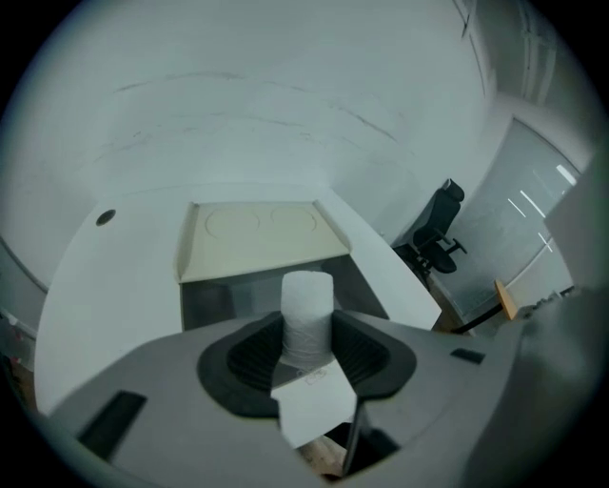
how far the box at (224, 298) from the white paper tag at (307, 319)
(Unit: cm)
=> 13.3
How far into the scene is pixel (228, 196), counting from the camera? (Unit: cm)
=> 34.3
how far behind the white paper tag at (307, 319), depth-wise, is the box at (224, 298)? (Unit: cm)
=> 7.4
